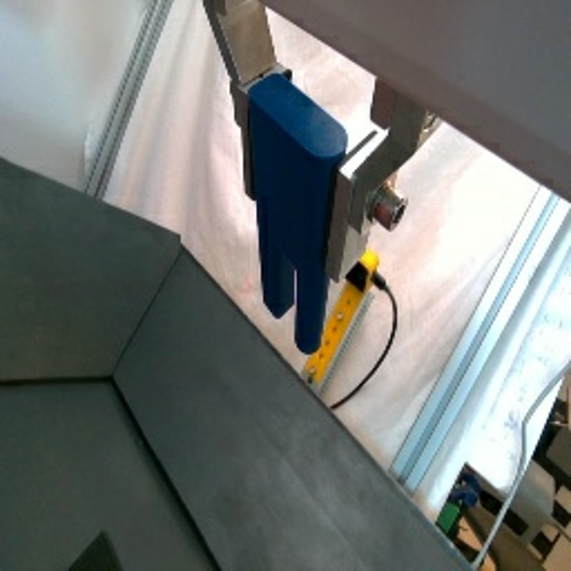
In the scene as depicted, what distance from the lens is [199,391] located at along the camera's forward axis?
50.5 cm

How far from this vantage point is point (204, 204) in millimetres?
770

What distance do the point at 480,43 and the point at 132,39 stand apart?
1.110 metres

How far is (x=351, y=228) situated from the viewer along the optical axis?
0.116m

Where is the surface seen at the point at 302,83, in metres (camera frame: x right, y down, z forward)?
(0.048, -0.317, 0.721)

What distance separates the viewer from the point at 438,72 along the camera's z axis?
6.9 centimetres

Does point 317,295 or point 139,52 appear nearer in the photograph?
point 317,295

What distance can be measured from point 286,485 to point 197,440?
126 mm

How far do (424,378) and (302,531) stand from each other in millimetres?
250

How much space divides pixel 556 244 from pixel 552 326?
8.5cm

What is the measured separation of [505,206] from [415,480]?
324mm

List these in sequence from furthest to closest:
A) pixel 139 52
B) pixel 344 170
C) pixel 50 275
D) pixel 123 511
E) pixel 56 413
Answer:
pixel 139 52, pixel 50 275, pixel 56 413, pixel 123 511, pixel 344 170

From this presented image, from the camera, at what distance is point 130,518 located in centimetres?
38.0

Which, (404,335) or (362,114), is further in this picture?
(362,114)

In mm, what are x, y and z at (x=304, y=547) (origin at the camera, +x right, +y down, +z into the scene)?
(29, 224, 398)

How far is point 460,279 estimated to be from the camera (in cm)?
52.0

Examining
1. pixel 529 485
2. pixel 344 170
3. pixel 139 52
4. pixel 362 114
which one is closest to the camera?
pixel 344 170

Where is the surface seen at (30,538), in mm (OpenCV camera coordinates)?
(-222, 168, 310)

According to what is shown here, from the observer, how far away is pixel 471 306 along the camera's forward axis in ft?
1.656

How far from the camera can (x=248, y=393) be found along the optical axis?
504 mm

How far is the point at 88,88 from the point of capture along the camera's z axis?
941 millimetres

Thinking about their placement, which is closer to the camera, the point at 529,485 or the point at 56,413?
the point at 56,413

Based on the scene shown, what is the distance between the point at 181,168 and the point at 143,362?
1.397 feet
